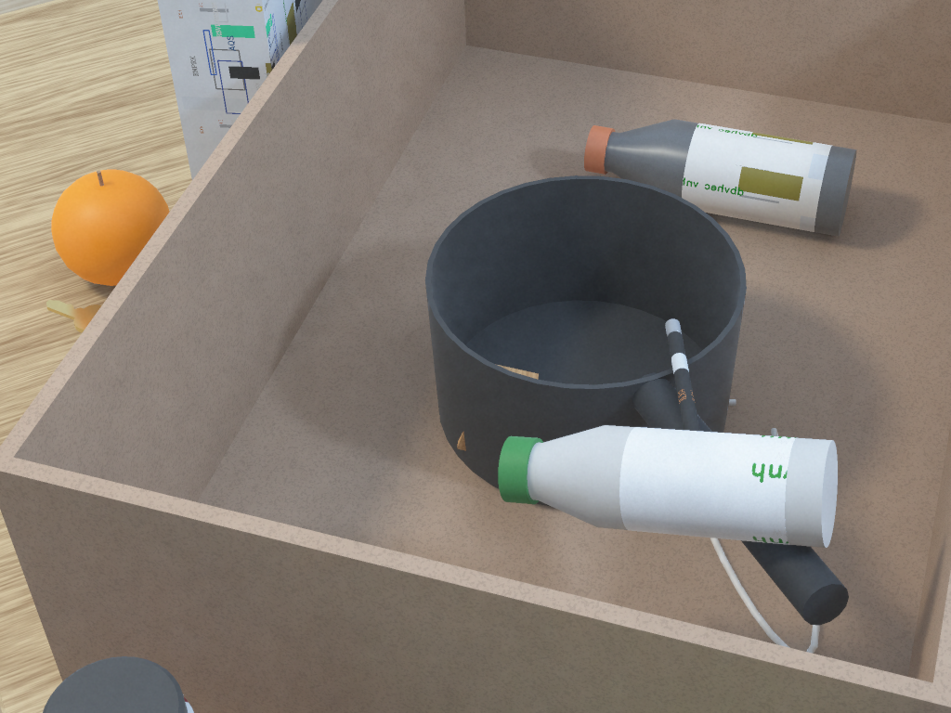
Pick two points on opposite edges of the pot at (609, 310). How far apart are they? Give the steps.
Physical size ≈ 17.0 cm
Endpoints: (433, 354), (745, 277)
Size in the image = √((745 − 433)² + (354 − 277)²) = 321 px
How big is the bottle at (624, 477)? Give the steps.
Physical size ≈ 14.6 cm
Endpoints: (499, 467), (836, 494)
Size in the image = √((836 − 499)² + (494 − 467)²) = 338 px
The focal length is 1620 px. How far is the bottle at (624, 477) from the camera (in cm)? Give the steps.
Distance = focal length × physical size / size in the image = 1620 × 14.6 / 338 = 70.0 cm
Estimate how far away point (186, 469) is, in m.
0.86
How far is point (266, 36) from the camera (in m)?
0.90
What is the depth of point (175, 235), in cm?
79.4
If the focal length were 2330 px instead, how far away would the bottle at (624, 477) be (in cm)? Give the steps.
Distance = focal length × physical size / size in the image = 2330 × 14.6 / 338 = 100.6 cm
